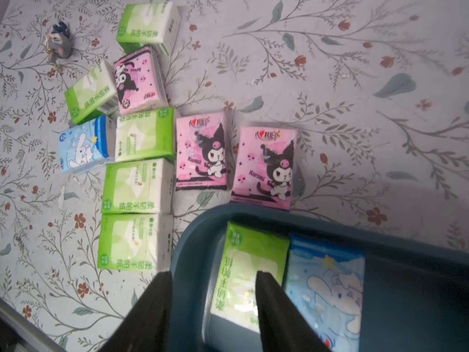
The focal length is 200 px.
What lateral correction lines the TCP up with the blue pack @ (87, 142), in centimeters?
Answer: Left: 15.4 cm.
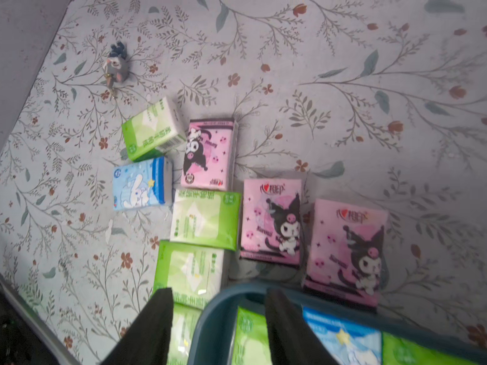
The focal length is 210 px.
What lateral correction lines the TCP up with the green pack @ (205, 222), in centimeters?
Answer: Left: 1.4 cm.
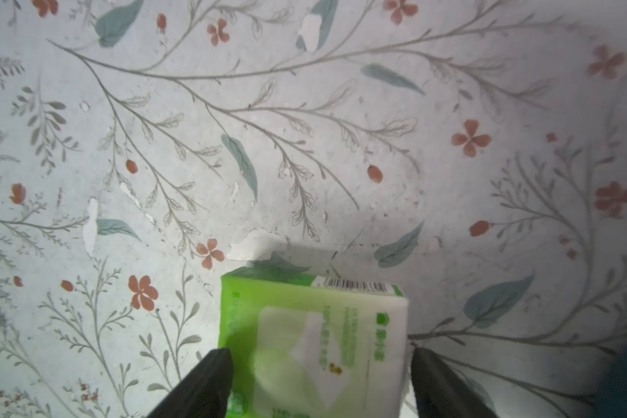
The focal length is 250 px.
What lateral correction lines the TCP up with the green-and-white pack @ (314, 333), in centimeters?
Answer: Left: 0.3 cm.
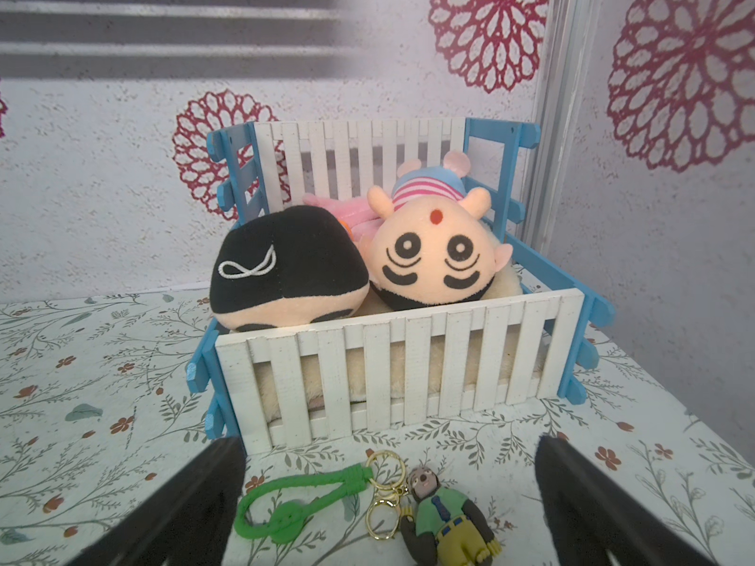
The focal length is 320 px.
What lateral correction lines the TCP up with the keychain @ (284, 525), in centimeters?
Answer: Left: 6.9 cm.
